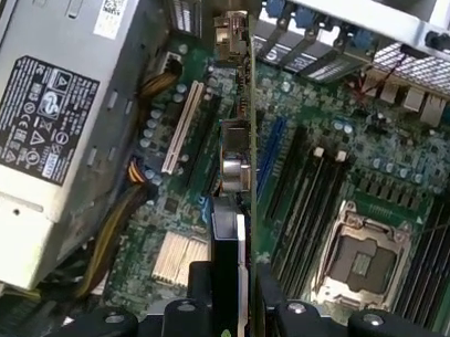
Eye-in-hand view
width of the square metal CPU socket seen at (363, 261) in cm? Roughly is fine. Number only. 8
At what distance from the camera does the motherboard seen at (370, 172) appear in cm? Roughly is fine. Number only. 40
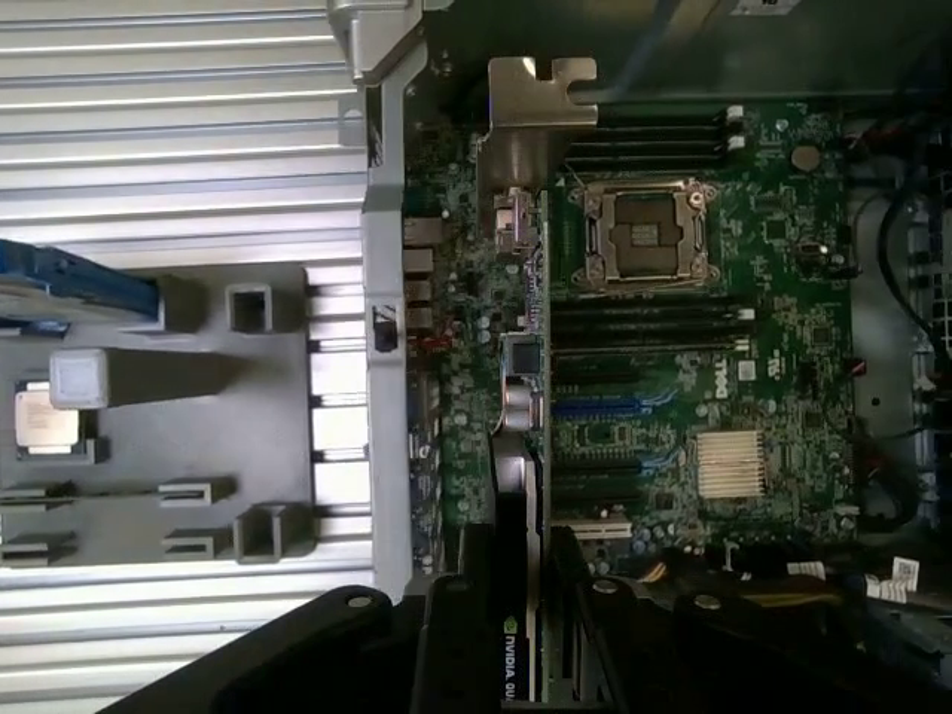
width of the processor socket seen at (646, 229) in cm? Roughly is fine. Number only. 8
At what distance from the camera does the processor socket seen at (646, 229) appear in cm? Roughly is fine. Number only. 40
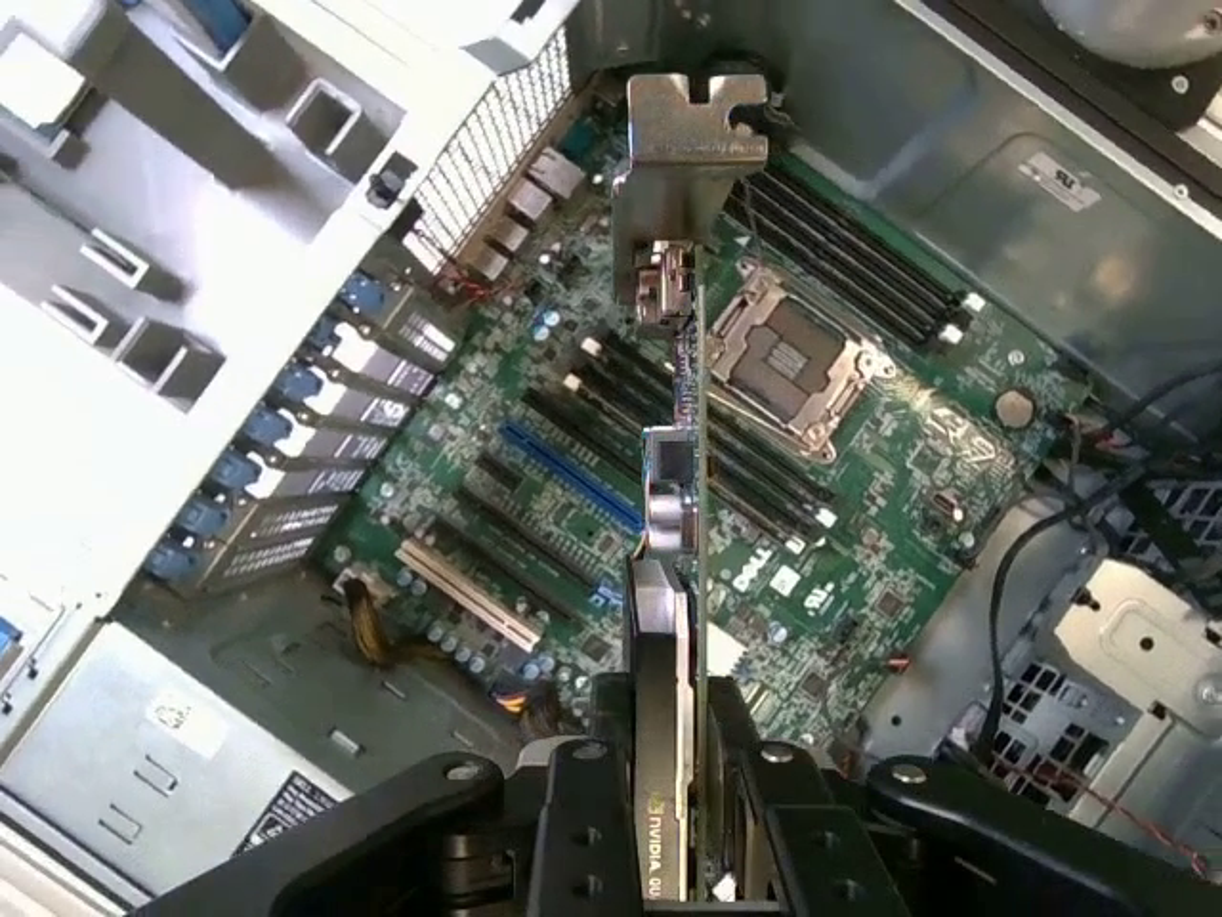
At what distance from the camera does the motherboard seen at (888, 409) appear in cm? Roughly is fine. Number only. 40
